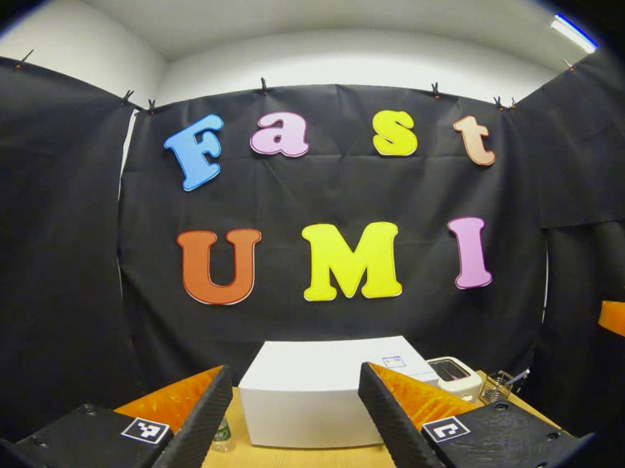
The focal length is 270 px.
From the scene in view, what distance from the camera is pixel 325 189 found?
918mm

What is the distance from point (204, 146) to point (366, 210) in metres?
0.675

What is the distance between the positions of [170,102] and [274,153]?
2.510ft

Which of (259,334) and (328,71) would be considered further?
(328,71)

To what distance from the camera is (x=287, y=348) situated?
59.6cm

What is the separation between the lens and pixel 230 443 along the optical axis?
1.238 feet

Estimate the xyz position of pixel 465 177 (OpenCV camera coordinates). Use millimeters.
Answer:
(607, -266, 900)

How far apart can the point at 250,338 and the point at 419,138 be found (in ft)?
3.537

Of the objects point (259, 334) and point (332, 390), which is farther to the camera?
point (259, 334)

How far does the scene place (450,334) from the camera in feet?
2.686

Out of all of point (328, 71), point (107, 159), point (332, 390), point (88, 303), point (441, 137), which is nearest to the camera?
point (332, 390)

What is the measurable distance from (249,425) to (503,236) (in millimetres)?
1071

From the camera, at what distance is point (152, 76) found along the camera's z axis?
1110mm

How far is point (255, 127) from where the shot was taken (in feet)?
3.102

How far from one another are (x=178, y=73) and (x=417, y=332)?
196.1 cm

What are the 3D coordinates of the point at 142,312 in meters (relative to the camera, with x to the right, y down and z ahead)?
(-0.633, 0.323, 0.797)

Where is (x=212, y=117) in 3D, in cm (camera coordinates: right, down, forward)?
(-40.4, -55.5, 93.8)

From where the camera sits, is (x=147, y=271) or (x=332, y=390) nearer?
(x=332, y=390)

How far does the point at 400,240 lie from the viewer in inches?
35.43

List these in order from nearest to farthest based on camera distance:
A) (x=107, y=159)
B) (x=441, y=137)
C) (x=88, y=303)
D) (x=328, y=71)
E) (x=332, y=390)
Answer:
(x=332, y=390), (x=88, y=303), (x=107, y=159), (x=441, y=137), (x=328, y=71)

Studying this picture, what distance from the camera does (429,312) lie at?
0.825 meters

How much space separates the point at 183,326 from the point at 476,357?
112.6cm

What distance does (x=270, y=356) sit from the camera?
0.544 m
